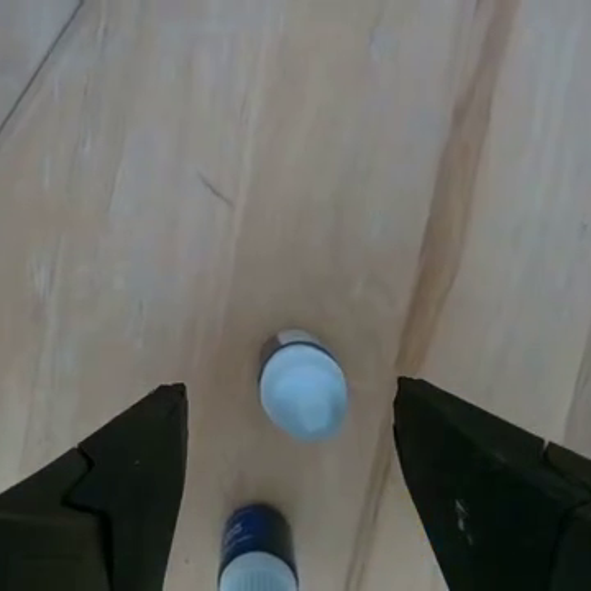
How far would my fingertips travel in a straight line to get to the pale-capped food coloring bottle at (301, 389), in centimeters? The fingertips are 0.8 cm from the pale-capped food coloring bottle at (301, 389).
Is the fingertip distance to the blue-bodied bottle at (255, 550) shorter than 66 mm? yes
